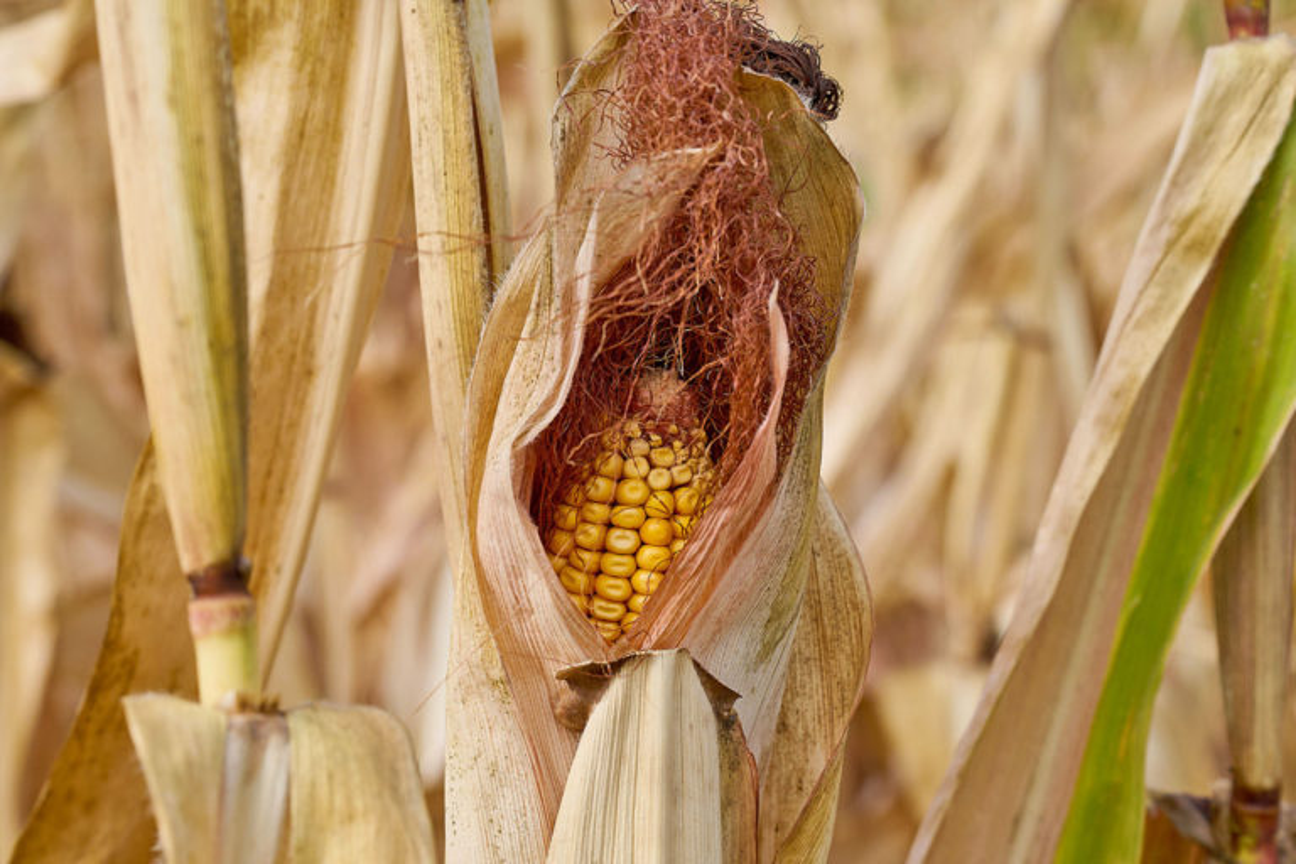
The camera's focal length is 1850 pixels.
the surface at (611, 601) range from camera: 46 centimeters
